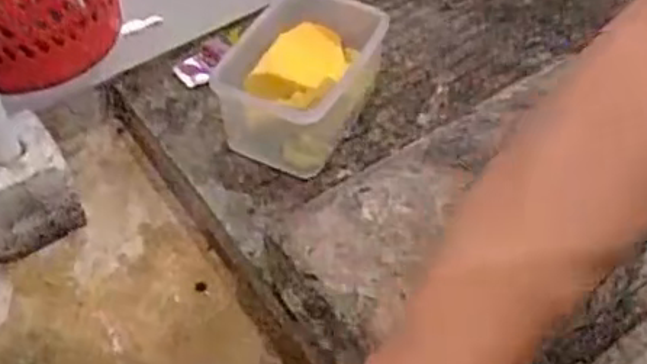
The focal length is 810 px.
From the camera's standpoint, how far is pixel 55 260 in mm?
854

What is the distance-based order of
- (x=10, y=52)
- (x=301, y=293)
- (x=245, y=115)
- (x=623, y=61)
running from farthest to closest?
1. (x=10, y=52)
2. (x=245, y=115)
3. (x=301, y=293)
4. (x=623, y=61)

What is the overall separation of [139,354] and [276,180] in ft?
0.712

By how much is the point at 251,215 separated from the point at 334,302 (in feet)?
0.675

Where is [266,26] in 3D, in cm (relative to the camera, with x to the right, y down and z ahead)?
(-6.1, -16.5, 86.6)

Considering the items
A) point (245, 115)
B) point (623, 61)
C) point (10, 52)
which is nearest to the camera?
point (623, 61)

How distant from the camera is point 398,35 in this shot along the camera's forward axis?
3.127 feet

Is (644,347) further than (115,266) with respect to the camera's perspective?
No

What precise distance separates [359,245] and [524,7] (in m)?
0.482

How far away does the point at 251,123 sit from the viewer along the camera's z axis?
0.800 metres

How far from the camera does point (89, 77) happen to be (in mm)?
934

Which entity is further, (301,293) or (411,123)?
(411,123)

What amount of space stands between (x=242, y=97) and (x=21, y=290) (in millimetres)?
304

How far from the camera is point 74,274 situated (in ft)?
2.768

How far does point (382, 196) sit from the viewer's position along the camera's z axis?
66.9 centimetres

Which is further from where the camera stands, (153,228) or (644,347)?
(153,228)

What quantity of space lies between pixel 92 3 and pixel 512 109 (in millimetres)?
483

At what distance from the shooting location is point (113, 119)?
3.112ft

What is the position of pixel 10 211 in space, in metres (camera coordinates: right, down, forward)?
(-0.307, 0.028, 0.803)

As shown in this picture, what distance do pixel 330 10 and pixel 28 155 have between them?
0.347 metres

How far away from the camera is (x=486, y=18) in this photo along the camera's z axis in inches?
38.11

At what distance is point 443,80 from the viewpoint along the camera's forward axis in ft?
2.981

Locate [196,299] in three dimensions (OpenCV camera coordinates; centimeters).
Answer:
(-12.9, 12.0, 83.1)
